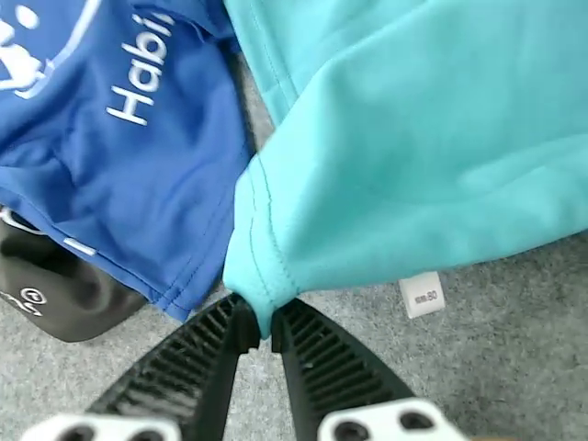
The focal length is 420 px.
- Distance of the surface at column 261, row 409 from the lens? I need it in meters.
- 0.226 m.
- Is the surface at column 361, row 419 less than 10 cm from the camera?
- Yes.
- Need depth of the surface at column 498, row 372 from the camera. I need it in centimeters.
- 19.4 cm.
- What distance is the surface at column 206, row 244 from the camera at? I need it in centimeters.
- 22.8 cm.
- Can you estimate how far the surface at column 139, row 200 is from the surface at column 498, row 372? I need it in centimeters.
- 20.1 cm.
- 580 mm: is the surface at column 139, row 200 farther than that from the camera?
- No.
